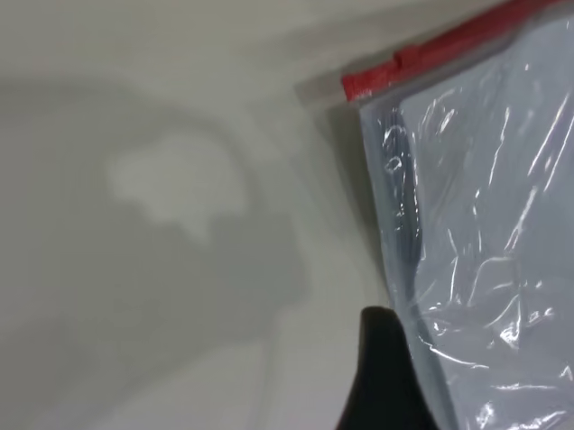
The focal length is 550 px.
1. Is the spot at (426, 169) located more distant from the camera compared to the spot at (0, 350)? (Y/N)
Y
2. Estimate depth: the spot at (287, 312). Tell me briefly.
262 millimetres from the camera.
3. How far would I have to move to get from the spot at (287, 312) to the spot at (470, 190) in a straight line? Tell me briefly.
Somewhere around 114 millimetres.
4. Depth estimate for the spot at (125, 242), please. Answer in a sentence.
That's 233 millimetres.
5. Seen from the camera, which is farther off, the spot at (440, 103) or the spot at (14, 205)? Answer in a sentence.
That's the spot at (440, 103).
